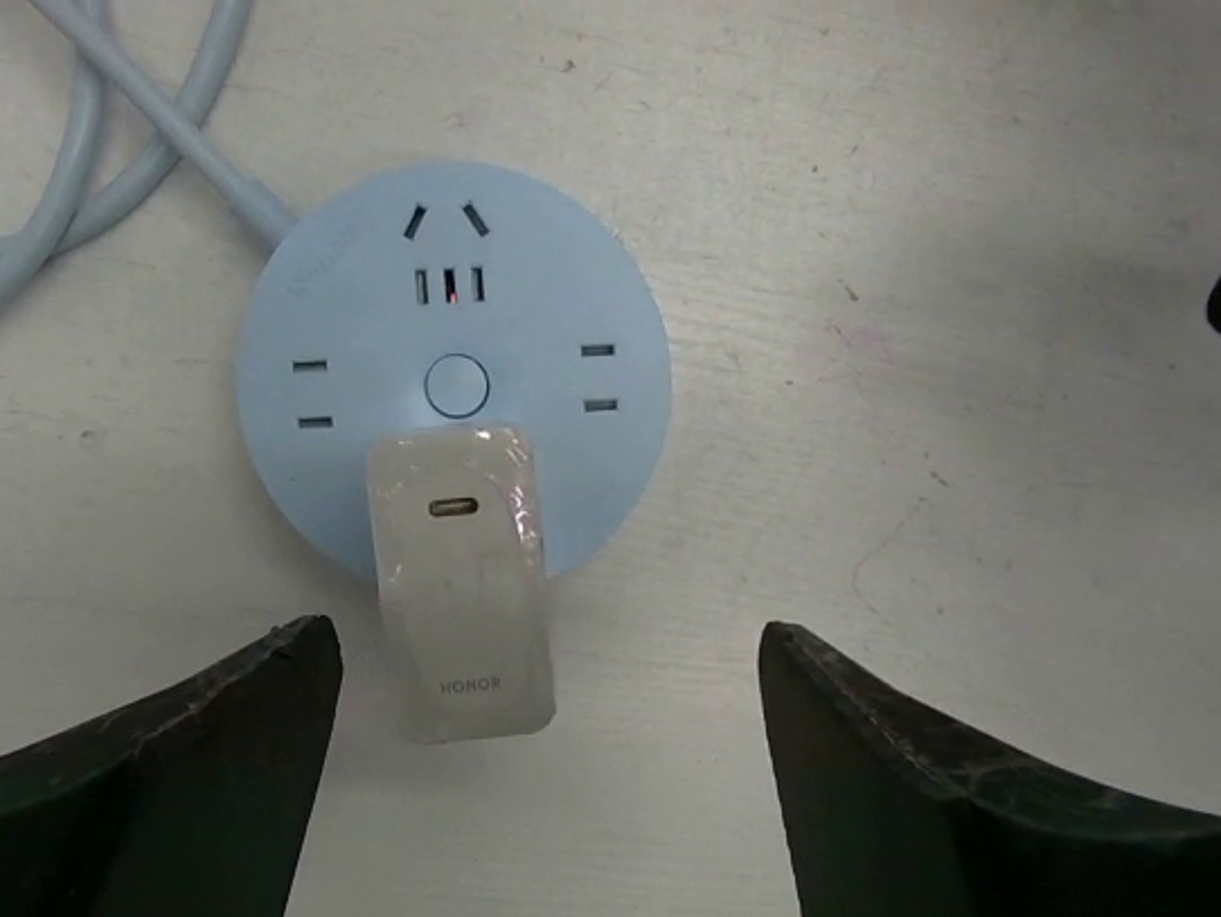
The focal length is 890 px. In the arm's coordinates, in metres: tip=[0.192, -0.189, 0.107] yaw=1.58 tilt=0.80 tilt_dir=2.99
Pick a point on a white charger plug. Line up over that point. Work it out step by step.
White charger plug: pixel (460, 575)
Going straight down, the gripper lands at: (541, 633)
Gap right in the picture ~ -0.014 m
Gap up in the picture ~ 0.010 m
Picture right, in the arm's axes = (cos(yaw), sin(yaw)) = (cos(1.58), sin(1.58)) = (-0.009, 1.000)
Picture up, in the arm's axes = (-sin(yaw), cos(yaw)) = (-1.000, -0.009)
Move = gap right * picture right + gap up * picture up = -0.014 * (-0.009, 1.000) + 0.010 * (-1.000, -0.009) = (-0.010, -0.014) m
Goal = tip + move = (0.192, -0.189) + (-0.010, -0.014) = (0.182, -0.203) m
Length of the move = sqrt((-0.010)**2 + (-0.014)**2) = 0.017 m
Lined up before moving (within 0.02 m)? 0.017 < 0.02, so yes
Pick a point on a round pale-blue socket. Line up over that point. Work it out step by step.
Round pale-blue socket: pixel (550, 354)
Going straight down, the gripper lands at: (541, 633)
Gap right in the picture ~ 0.008 m
Gap up in the picture ~ 0.054 m
Picture right, in the arm's axes = (cos(yaw), sin(yaw)) = (cos(1.58), sin(1.58)) = (-0.009, 1.000)
Picture up, in the arm's axes = (-sin(yaw), cos(yaw)) = (-1.000, -0.009)
Move = gap right * picture right + gap up * picture up = 0.008 * (-0.009, 1.000) + 0.054 * (-1.000, -0.009) = (-0.054, 0.008) m
Goal = tip + move = (0.192, -0.189) + (-0.054, 0.008) = (0.138, -0.181) m
Length of the move = sqrt((-0.054)**2 + 0.008**2) = 0.055 m
Lined up before moving (within 0.02 m)? 0.055 >= 0.02, so no
